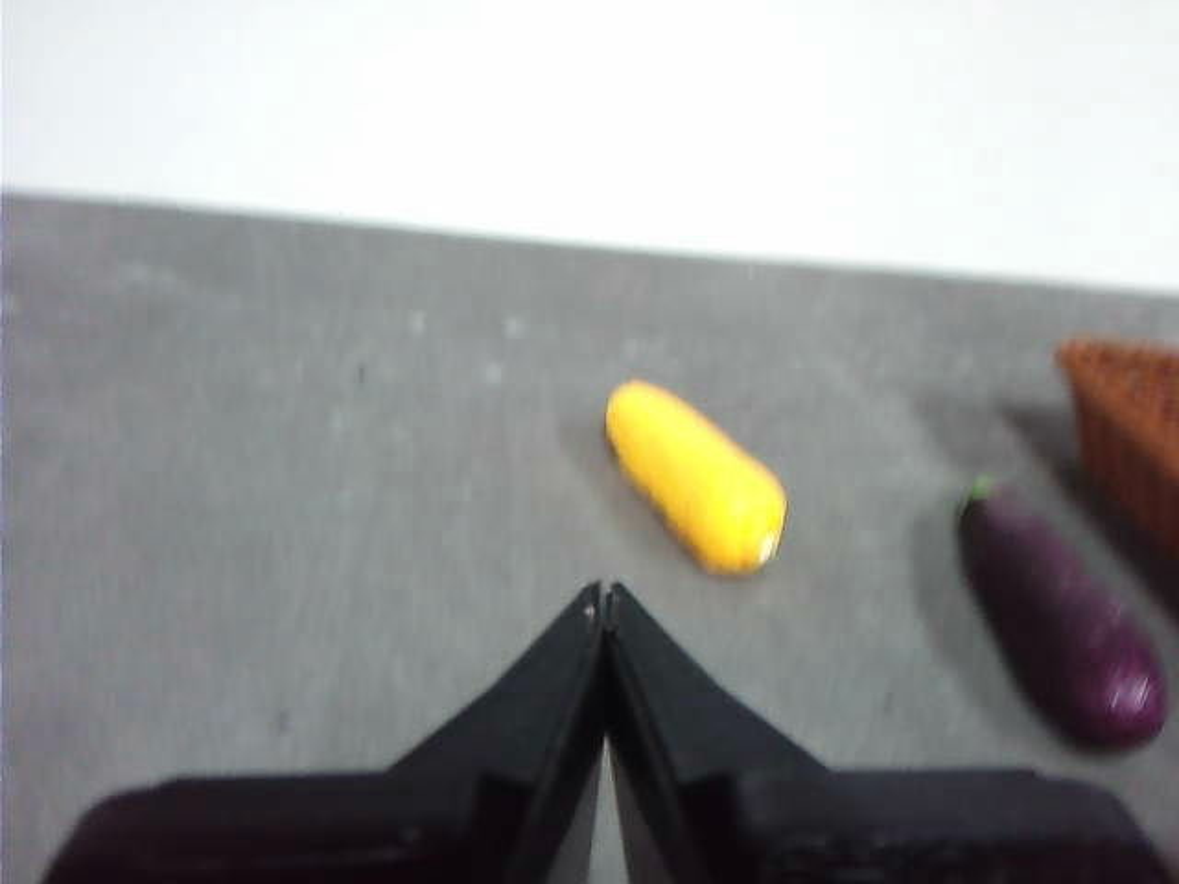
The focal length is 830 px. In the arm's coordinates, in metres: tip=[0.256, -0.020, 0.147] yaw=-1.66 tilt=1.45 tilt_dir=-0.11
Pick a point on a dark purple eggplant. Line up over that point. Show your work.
Dark purple eggplant: at (1063, 617)
Spot straight below the gripper: below the image
Error right in the image ≈ 0.195 m
Error up in the image ≈ 0.152 m
Image right, in the arm's axes = (cos(yaw), sin(yaw)) = (cos(-1.66), sin(-1.66)) = (-0.089, -0.996)
Image up, in the arm's axes = (-sin(yaw), cos(yaw)) = (0.996, -0.089)
Move = error right × image right + error up × image up = 0.195 × (-0.089, -0.996) + 0.152 × (0.996, -0.089) = (0.134, -0.208) m
Goal = tip + move = (0.256, -0.020) + (0.134, -0.208) = (0.390, -0.228) m
Distance to move = √(0.134² + (-0.208)²) = 0.247 m
Lined up to begin with (within 0.02 m)? 0.247 ≥ 0.02, so no
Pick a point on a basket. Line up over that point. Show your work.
Basket: at (1128, 424)
Spot straight below the gripper: below the image
Error right in the image ≈ 0.289 m
Error up in the image ≈ 0.288 m
Image right, in the arm's axes = (cos(yaw), sin(yaw)) = (cos(-1.66), sin(-1.66)) = (-0.089, -0.996)
Image up, in the arm's axes = (-sin(yaw), cos(yaw)) = (0.996, -0.089)
Move = error right × image right + error up × image up = 0.289 × (-0.089, -0.996) + 0.288 × (0.996, -0.089) = (0.261, -0.313) m
Goal = tip + move = (0.256, -0.020) + (0.261, -0.313) = (0.517, -0.333) m
Distance to move = √(0.261² + (-0.313)²) = 0.408 m
Lined up to begin with (within 0.02 m)? 0.408 ≥ 0.02, so no
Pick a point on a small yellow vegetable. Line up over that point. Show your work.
Small yellow vegetable: at (699, 476)
Spot straight below the gripper: below the image
Error right in the image ≈ 0.058 m
Error up in the image ≈ 0.220 m
Image right, in the arm's axes = (cos(yaw), sin(yaw)) = (cos(-1.66), sin(-1.66)) = (-0.089, -0.996)
Image up, in the arm's axes = (-sin(yaw), cos(yaw)) = (0.996, -0.089)
Move = error right × image right + error up × image up = 0.058 × (-0.089, -0.996) + 0.220 × (0.996, -0.089) = (0.214, -0.077) m
Goal = tip + move = (0.256, -0.020) + (0.214, -0.077) = (0.470, -0.097) m
Distance to move = √(0.214² + (-0.077)²) = 0.227 m
Lined up to begin with (within 0.02 m)? 0.227 ≥ 0.02, so no
